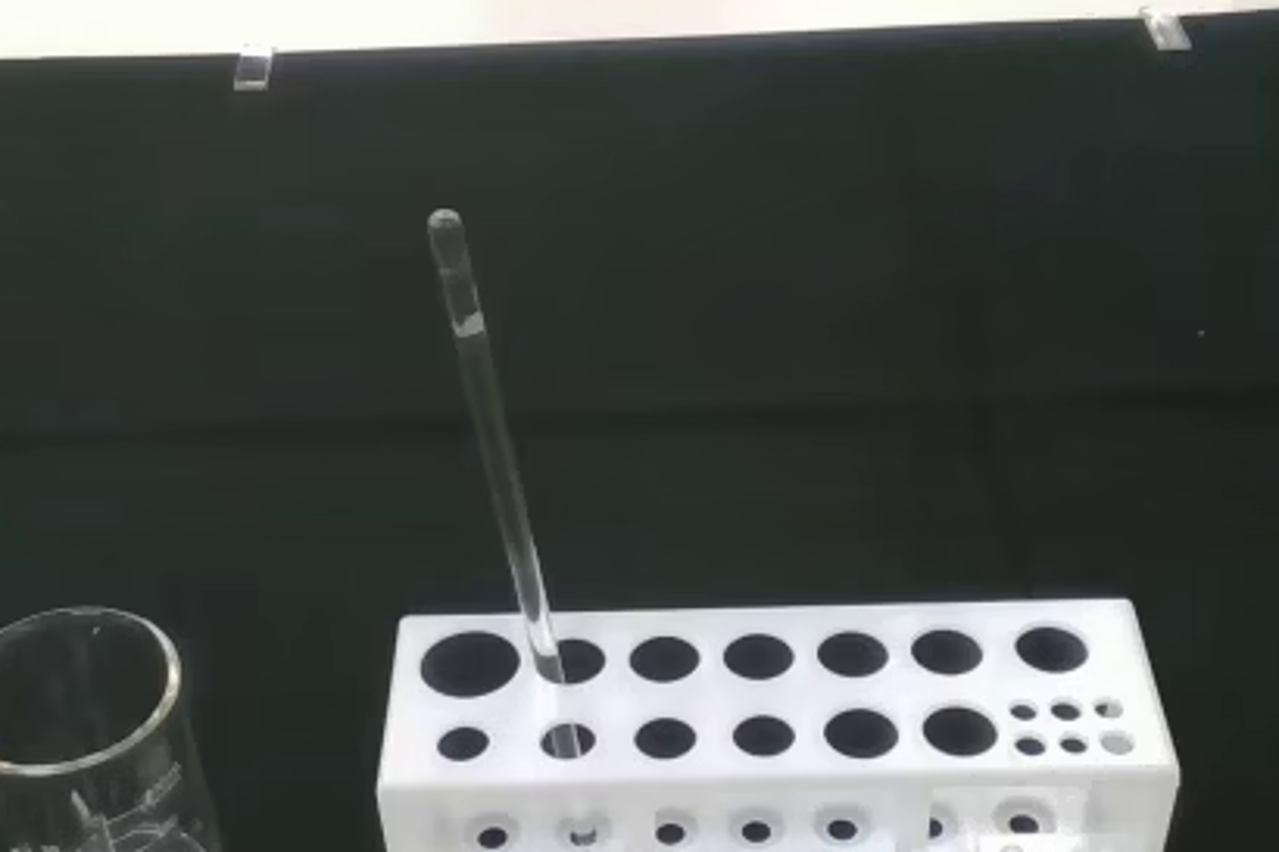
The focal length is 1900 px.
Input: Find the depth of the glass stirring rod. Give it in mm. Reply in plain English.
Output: The glass stirring rod sits 472 mm from the camera.
